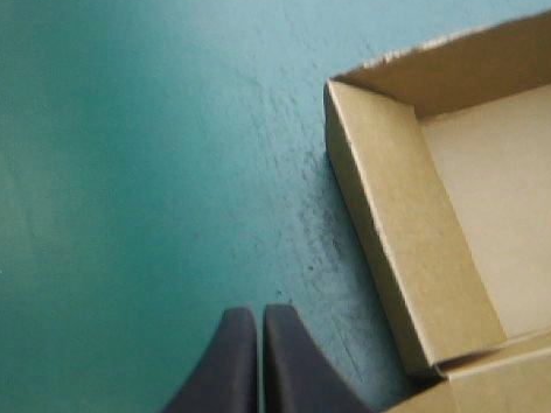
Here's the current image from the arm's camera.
Compute the depth of the spot at pixel (174,369) in camera coordinates.
It's about 412 millimetres away.

From where this photo was taken, how far away is the spot at pixel (211,399)?
It's about 82 millimetres away.

does the spot at pixel (228,32) exceed 650 millimetres in distance from the camera
No.

How far into the scene is the spot at pixel (103,330), counting from the camera?
425 millimetres, roughly.

